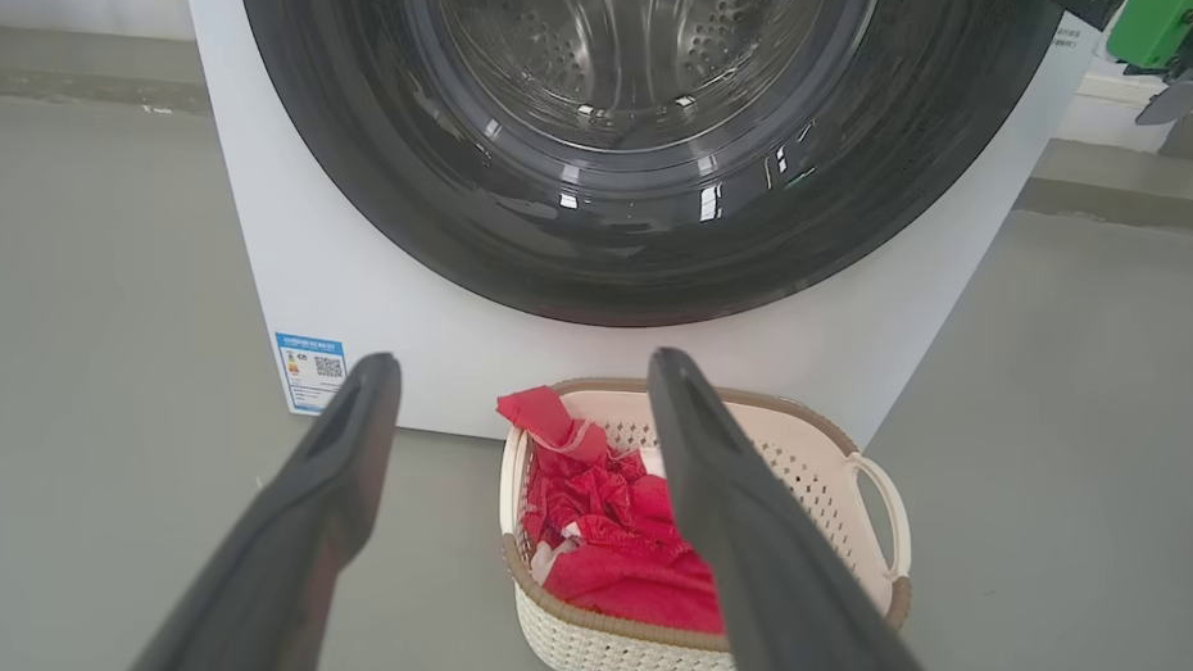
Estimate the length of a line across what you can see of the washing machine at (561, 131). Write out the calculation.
True span ≈ 59.6 cm
Edge pixels: (219, 131), (1052, 131)
Span in pixels = 1052 - 219 = 833 px
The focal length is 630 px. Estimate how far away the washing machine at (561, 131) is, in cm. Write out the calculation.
Distance from the camera = focal length * true span / span in pixels = 630 * 59.6 / 833 = 45.1 cm
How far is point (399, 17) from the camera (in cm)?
41.9
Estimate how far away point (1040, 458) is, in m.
0.73
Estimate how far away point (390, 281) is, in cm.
55.2
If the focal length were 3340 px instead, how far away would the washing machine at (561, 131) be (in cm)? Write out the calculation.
Distance from the camera = focal length * true span / span in pixels = 3340 * 59.6 / 833 = 239.0 cm
